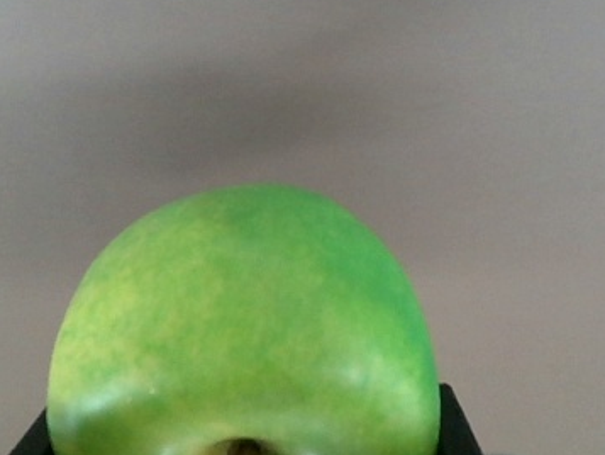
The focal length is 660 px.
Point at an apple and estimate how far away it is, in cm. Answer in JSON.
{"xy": [244, 393], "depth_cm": 10.9}
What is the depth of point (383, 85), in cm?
40.4
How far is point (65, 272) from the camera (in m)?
0.513
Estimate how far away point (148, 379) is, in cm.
11.0
